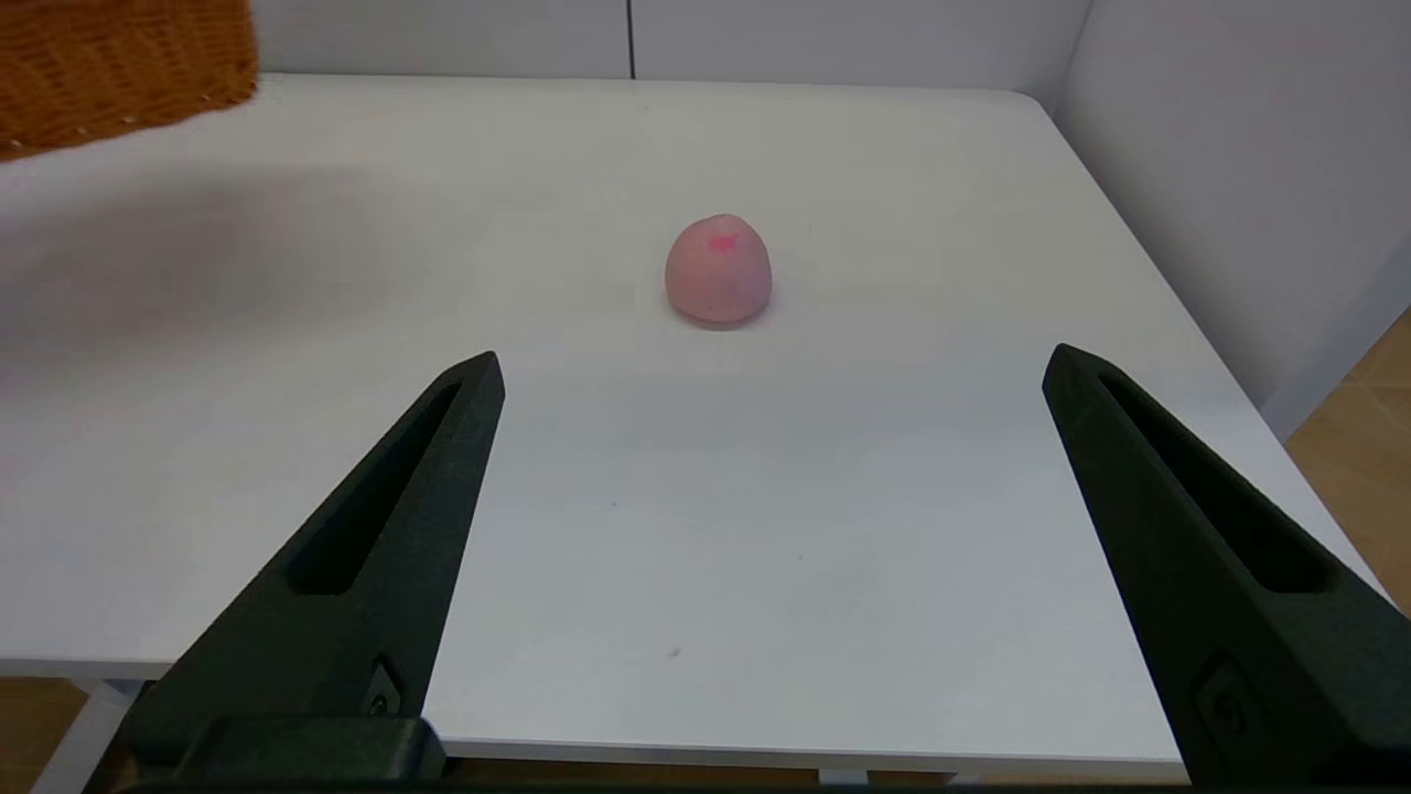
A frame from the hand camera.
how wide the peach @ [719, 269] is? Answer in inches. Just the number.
2.3
